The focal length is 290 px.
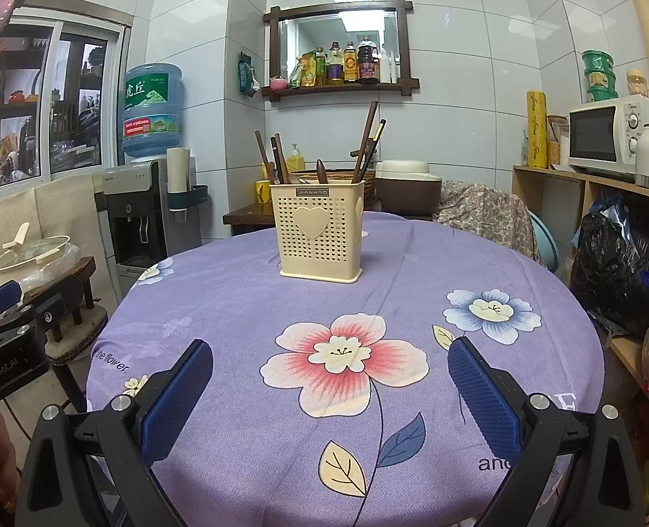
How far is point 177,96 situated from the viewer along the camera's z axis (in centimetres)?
94.3

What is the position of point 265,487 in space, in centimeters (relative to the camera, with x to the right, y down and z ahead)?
(-4.0, 15.1, 15.2)

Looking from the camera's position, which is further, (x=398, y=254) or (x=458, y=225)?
(x=458, y=225)

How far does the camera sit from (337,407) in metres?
0.23

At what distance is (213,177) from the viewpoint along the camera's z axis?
1123 mm

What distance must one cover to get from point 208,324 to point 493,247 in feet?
1.92

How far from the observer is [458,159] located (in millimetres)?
1253

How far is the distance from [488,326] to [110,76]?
1.58m

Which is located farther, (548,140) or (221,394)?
(548,140)

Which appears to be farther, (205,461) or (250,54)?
(250,54)

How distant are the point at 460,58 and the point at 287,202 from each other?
4.305ft

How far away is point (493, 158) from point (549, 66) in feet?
2.03

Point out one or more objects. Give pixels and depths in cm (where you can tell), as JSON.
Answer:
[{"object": "table", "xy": [245, 311], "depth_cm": 38.5}, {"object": "microwave", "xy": [609, 136]}]

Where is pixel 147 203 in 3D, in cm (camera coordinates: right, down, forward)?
(-64.4, -21.5, 91.3)

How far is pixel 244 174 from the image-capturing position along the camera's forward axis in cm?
125.2

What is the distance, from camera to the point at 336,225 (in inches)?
16.97

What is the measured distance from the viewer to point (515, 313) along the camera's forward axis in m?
0.33

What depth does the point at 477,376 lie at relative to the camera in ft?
0.27
